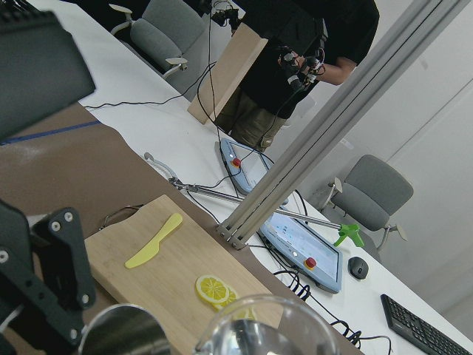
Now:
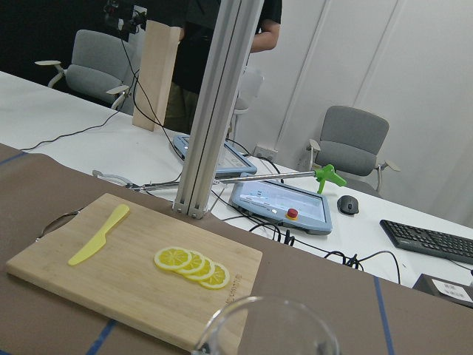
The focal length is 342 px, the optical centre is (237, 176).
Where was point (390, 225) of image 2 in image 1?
[390, 303]
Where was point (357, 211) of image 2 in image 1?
[364, 277]
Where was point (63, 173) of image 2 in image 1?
[129, 157]
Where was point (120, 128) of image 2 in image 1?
[176, 111]
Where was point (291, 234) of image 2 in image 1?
[302, 282]
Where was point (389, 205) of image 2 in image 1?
[393, 279]
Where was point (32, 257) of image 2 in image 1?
[95, 248]
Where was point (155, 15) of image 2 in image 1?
[253, 22]
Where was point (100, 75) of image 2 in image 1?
[165, 39]
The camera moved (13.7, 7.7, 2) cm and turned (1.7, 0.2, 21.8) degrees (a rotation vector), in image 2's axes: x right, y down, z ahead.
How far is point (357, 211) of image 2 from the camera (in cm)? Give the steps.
Match in image 1: (364, 277)
Lens distortion: small
Corrected for the turn = (364, 277) rotated by (-1.7, -0.2, -21.8) degrees = (394, 233)
Parallax in x = 394 − 357 = 37 px
Pixels from centre = 394 − 237 = 157 px
Depth = (focal length × move right − pixels from centre × move ahead) / parallax = (342 × 13.7 − 157 × 2) / 37 = (4685.4 − 314) / 37 = 4371.4 / 37 = 118.1 cm
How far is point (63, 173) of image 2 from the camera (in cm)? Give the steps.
Match in image 1: (129, 157)
Lens distortion: small
Corrected for the turn = (129, 157) rotated by (-1.7, -0.2, -21.8) degrees = (130, 209)
Parallax in x = 130 − 63 = 67 px
Pixels from centre = 130 − 237 = -107 px
Depth = (focal length × move right − pixels from centre × move ahead) / parallax = (342 × 13.7 − (-107) × 2) / 67 = (4685.4 − (-214)) / 67 = 4899.4 / 67 = 73.1 cm
